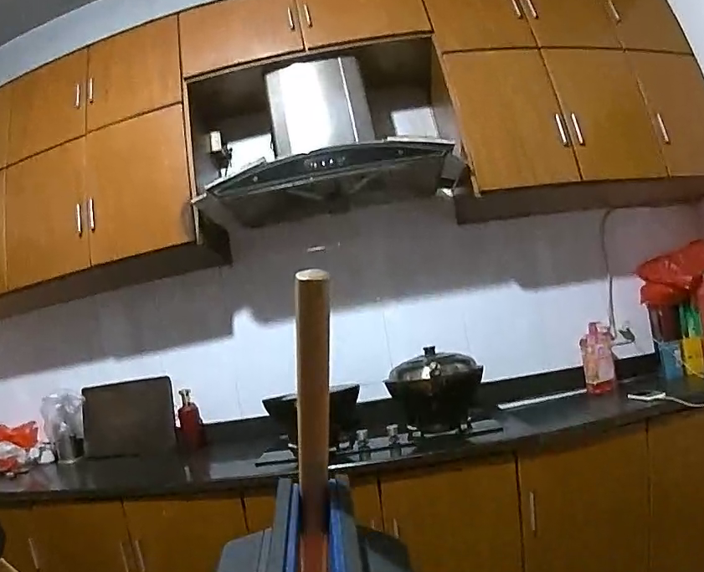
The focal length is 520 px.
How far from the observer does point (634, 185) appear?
164.7 cm

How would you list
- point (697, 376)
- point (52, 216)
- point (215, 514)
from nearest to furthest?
1. point (215, 514)
2. point (697, 376)
3. point (52, 216)

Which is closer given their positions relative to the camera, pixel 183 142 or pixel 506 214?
pixel 183 142

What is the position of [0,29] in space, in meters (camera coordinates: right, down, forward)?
(-1.562, -1.271, 1.771)

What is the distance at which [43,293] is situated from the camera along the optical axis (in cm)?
180.4

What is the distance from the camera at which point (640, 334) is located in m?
1.85

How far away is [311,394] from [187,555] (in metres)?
1.47

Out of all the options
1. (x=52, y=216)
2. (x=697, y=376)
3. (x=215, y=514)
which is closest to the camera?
(x=215, y=514)

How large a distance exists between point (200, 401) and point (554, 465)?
1317 millimetres

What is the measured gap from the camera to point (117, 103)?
5.665 feet

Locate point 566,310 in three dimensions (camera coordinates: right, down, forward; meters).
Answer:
(0.830, 0.072, 1.885)

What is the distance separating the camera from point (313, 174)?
1575mm

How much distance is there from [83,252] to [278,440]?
0.97m

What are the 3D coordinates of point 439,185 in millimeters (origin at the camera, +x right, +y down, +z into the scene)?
(324, -378, 1890)

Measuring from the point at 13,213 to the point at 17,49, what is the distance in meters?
0.87

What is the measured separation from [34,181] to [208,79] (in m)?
0.77

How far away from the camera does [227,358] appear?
6.351 ft

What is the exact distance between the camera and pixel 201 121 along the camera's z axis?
1.87 meters

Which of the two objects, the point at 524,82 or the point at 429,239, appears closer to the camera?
the point at 524,82

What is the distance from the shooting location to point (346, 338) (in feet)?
6.29

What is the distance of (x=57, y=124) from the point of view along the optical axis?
1.74 metres

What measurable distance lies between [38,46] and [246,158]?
115.1 cm

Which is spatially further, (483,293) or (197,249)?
(483,293)
